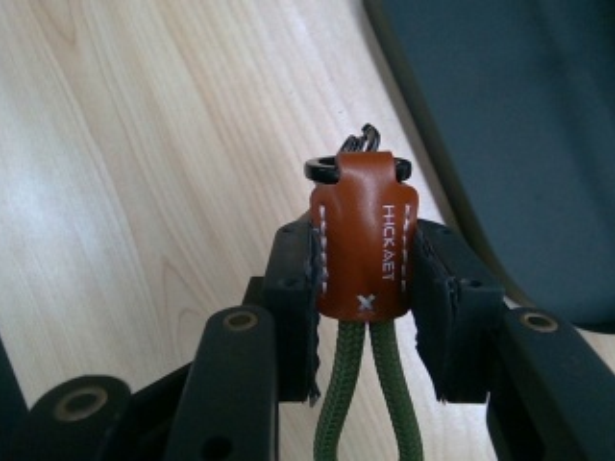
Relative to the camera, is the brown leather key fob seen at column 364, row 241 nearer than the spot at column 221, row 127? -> yep
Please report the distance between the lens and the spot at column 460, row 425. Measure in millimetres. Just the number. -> 231
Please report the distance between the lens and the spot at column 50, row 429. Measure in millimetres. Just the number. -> 51
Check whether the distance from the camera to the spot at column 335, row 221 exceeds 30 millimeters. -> yep
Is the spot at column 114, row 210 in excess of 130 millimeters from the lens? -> yep
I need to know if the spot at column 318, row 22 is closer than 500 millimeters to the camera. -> yep
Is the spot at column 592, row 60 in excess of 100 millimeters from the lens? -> yep
